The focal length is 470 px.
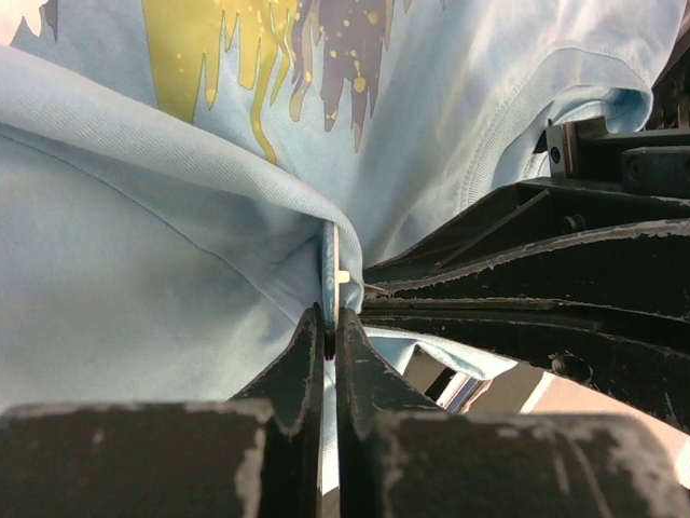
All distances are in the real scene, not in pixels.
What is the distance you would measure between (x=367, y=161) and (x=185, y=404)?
147 mm

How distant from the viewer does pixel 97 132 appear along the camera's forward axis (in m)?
0.11

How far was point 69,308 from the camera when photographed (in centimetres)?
11.5

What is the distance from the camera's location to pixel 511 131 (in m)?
0.22

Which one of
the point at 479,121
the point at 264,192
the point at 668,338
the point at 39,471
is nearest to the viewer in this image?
the point at 39,471

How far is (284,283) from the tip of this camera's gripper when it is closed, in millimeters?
20

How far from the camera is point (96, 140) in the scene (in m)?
0.11

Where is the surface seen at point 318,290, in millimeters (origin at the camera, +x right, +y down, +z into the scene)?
(-9, 11, 156)

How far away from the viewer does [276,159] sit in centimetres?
14.5

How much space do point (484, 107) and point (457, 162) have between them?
0.094ft

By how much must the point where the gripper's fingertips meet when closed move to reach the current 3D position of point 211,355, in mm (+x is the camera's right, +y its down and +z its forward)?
(-37, 11, -5)

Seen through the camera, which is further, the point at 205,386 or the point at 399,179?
the point at 399,179

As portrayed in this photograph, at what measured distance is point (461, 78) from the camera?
19.2 cm

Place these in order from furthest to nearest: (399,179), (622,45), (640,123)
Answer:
(640,123)
(622,45)
(399,179)

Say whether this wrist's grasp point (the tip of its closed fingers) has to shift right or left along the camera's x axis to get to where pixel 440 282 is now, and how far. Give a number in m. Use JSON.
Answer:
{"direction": "right", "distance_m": 0.032}

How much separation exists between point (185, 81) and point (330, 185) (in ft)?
0.19

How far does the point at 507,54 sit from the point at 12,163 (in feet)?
0.63

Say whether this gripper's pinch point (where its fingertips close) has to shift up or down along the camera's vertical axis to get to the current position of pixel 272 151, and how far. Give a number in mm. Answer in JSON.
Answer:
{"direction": "up", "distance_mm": 52}

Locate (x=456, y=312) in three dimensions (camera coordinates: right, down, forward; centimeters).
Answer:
(3.2, 1.6, 13.6)

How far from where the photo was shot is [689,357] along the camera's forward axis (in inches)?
3.83

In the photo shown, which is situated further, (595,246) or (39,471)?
(595,246)

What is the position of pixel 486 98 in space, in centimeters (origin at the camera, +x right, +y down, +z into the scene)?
(6.2, -7.0, 20.4)

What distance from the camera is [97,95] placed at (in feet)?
0.34

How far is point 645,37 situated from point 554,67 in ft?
0.34

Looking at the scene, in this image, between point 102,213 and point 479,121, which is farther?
point 479,121

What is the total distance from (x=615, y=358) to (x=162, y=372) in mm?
121

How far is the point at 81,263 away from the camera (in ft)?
0.38
